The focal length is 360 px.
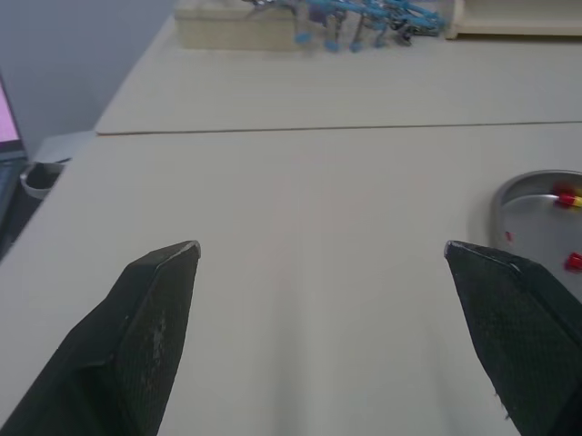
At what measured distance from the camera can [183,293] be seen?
8.6 centimetres

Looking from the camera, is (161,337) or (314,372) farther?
(314,372)

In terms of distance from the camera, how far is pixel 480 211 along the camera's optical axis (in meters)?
0.28

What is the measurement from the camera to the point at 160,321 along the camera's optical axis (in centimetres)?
7.1

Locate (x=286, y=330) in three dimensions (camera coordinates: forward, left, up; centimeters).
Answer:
(21.4, 0.4, -6.6)

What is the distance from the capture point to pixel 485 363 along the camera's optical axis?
8.3 cm

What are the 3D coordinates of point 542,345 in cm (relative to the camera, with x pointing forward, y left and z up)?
(6.5, -4.5, -2.3)

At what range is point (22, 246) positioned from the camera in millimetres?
272

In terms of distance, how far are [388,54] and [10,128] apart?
0.67 meters

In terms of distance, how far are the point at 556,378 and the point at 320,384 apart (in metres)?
0.15

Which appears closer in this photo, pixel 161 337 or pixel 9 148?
pixel 161 337

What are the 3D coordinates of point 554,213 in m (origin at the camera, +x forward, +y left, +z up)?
(0.270, -0.198, 0.004)

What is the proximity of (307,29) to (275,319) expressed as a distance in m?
0.43

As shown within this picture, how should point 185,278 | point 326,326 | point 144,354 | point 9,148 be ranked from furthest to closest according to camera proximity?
1. point 9,148
2. point 326,326
3. point 185,278
4. point 144,354

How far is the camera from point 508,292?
0.07 metres

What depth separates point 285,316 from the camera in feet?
0.72

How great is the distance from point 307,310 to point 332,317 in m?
0.02

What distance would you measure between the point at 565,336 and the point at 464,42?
1.831 ft

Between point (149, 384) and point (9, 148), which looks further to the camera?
point (9, 148)

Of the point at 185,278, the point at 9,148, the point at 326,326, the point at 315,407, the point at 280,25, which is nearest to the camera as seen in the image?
the point at 185,278

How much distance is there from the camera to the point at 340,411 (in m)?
0.18

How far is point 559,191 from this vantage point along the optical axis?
27.9 cm

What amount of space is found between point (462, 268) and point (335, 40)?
1.625 ft
